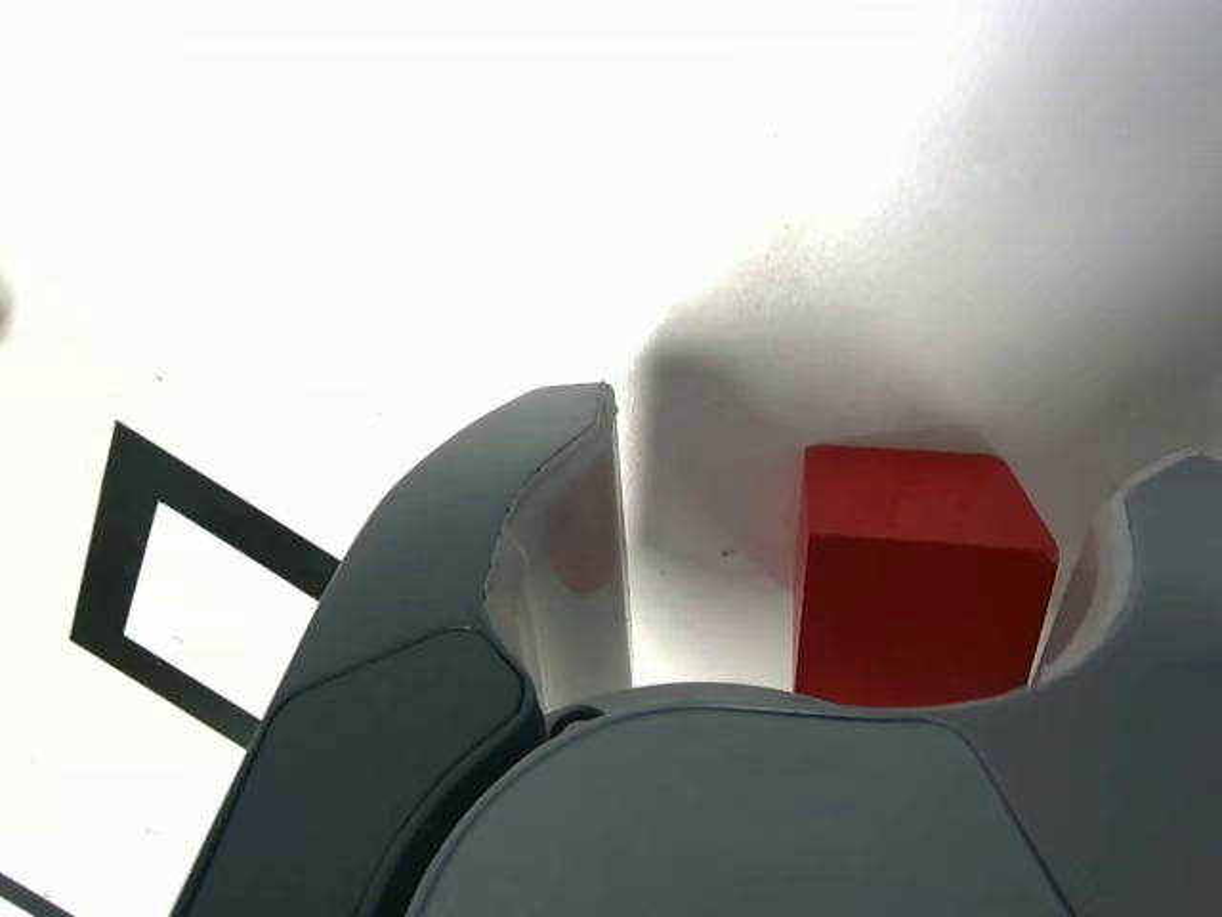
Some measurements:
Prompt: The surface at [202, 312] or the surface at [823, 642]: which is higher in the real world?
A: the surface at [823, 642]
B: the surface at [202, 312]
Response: A: the surface at [823, 642]

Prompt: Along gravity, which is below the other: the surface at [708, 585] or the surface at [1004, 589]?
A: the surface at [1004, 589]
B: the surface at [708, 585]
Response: B: the surface at [708, 585]

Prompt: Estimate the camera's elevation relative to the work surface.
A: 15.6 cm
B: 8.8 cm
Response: A: 15.6 cm

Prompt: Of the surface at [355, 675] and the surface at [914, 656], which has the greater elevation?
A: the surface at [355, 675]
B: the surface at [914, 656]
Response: A: the surface at [355, 675]

